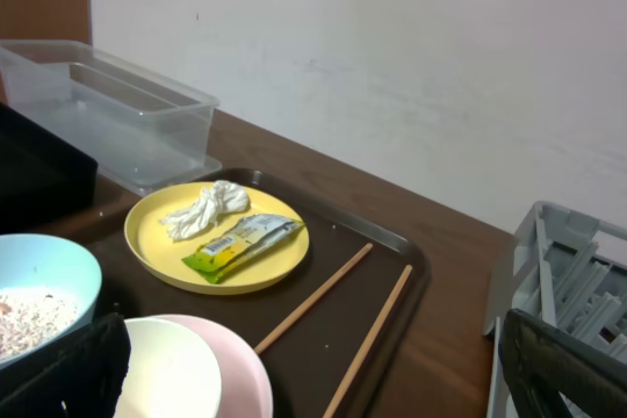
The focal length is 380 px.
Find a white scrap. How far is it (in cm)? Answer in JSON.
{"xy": [223, 199], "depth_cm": 43.6}
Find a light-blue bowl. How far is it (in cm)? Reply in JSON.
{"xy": [24, 260], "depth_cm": 28.4}
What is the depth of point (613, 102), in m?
0.46
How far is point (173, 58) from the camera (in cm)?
79.8
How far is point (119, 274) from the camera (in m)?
0.33
